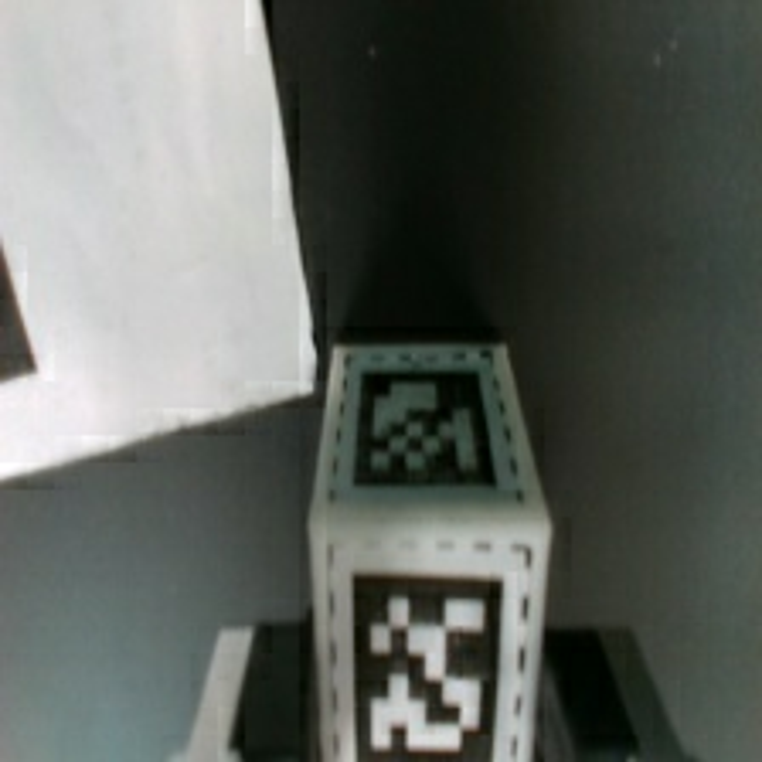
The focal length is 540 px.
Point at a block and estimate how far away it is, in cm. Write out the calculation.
Location: (430, 566)
Edges: (311, 552), (545, 552)
Apparent span = 545 - 311 = 234 px
True span ≈ 3.1 cm
Distance = focal length · true span / apparent span = 540 · 3.1 / 234 = 7.2 cm
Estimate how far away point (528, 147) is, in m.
0.089
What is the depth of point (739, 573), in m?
0.110
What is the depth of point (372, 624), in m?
0.074
